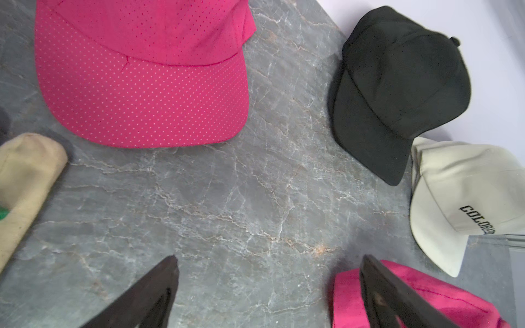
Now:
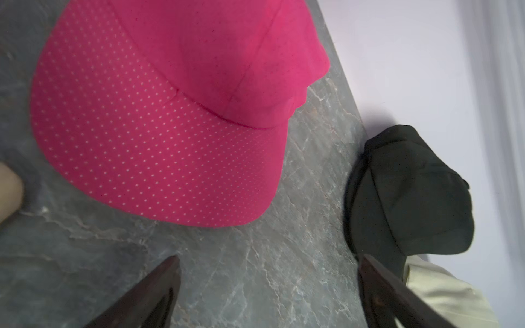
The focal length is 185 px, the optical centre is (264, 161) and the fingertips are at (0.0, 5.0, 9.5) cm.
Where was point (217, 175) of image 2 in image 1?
[180, 109]
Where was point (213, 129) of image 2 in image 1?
[164, 76]
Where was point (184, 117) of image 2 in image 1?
[139, 75]
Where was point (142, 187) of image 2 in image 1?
[129, 129]
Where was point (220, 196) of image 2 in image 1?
[188, 123]
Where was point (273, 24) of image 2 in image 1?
out of view
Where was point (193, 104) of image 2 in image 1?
[142, 62]
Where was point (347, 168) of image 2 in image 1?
[325, 78]
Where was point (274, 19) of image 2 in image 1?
out of view
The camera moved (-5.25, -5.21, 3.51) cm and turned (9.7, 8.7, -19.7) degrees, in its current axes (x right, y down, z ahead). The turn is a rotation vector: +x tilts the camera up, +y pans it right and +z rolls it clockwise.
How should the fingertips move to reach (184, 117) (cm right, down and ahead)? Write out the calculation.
Match in image 1: (139, 75)
Lens distortion: small
Without the rotation = (139, 75) rotated by (-9.7, -8.7, 19.7) degrees = (141, 62)
Disparity in y = 62 - 117 = -55 px
Pixels from centre = 62 - 161 = -99 px
Depth = (focal length * move down - pixels from centre * move ahead) / disparity = (185 * (-5.21) - (-99) * 3.51) / (-55) = (-963.85 - (-347.49)) / (-55) = -616.36 / (-55) = 11.2 cm
Right of the camera ≈ -4.9 cm
Down from the camera ≈ -2.5 cm
Offset = (right, down, depth) - fingertips = (-4.9, -2.5, 11.2) - (0.0, 5.0, 9.5) = (-4.9, -7.5, 1.7) cm
Between the fingers? no
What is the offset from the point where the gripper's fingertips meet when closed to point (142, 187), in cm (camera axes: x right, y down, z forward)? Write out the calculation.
Match in image 1: (129, 129)
Lens distortion: small
Without the rotation = (129, 129) rotated by (-9.7, -8.7, 19.7) degrees = (103, 106)
Disparity in y = 106 - 187 = -81 px
Pixels from centre = 106 - 161 = -55 px
Depth = (focal length * move down - pixels from centre * move ahead) / disparity = (185 * (-5.21) - (-55) * 3.51) / (-81) = (-963.85 - (-193.05)) / (-81) = -770.8 / (-81) = 9.5 cm
Right of the camera = (x - centre x) * depth / focal length = (142 - 264) * 9.5 / 185 = -6.3 cm
Down from the camera = (y - centre y) * depth / focal length = (187 - 161) * 9.5 / 185 = 1.3 cm
Offset = (right, down, depth) - fingertips = (-6.3, 1.3, 9.5) - (0.0, 5.0, 9.5) = (-6.3, -3.7, 0.0) cm
Between the fingers? no
